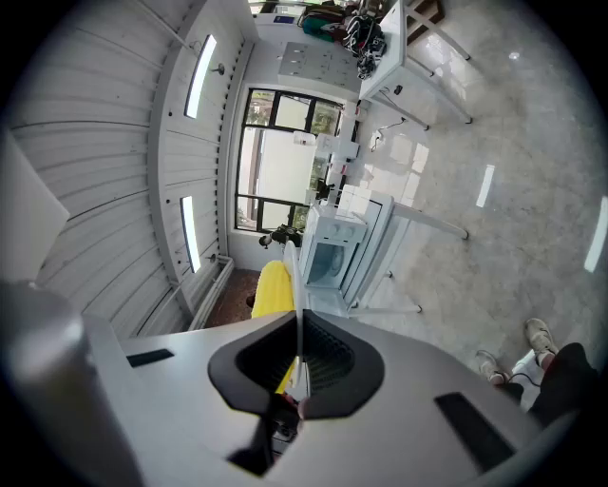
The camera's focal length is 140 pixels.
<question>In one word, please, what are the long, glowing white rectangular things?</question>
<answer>Lights</answer>
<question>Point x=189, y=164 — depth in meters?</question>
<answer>1.80</answer>
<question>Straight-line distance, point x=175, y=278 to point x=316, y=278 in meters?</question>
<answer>2.24</answer>
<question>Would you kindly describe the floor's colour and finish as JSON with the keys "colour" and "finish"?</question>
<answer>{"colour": "grey", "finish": "shiny"}</answer>
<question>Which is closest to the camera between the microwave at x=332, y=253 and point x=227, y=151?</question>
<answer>microwave at x=332, y=253</answer>
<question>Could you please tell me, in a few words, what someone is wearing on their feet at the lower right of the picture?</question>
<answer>A pair of shoes</answer>
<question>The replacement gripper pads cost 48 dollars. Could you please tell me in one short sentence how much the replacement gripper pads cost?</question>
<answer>The replacement gripper pads cost 48 dollars.</answer>
